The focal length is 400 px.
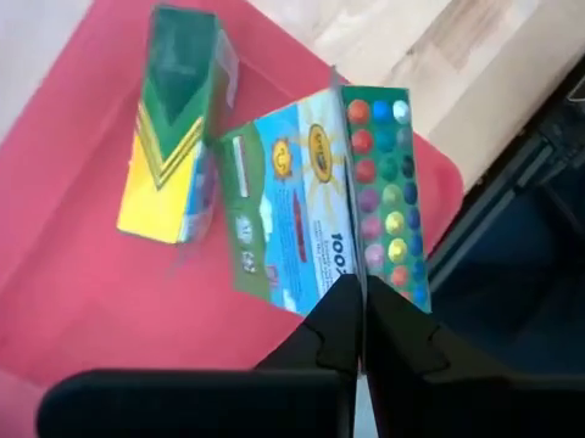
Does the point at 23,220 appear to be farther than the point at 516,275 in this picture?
No

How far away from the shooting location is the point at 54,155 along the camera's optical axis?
236mm

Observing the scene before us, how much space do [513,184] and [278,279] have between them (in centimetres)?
21.1

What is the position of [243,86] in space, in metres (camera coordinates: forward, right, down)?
(0.244, -0.030, -0.081)

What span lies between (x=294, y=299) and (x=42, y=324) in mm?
188

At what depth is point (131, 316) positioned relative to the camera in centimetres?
25.4

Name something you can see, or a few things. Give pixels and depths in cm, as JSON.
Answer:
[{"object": "green-and-yellow box", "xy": [176, 122], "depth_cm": 17.4}]

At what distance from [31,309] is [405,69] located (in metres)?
0.28

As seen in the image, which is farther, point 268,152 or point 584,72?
point 584,72

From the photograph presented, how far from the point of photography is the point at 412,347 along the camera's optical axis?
0.06 m

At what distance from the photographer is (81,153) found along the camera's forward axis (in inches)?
9.34

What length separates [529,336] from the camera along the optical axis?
0.30 m

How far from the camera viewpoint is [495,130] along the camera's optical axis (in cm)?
27.2

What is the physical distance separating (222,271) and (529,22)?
0.27 meters

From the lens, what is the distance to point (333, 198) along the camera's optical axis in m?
0.11

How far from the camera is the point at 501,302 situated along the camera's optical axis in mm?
290

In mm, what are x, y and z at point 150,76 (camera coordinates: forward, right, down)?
(172, -60, -61)

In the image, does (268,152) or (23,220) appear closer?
(268,152)
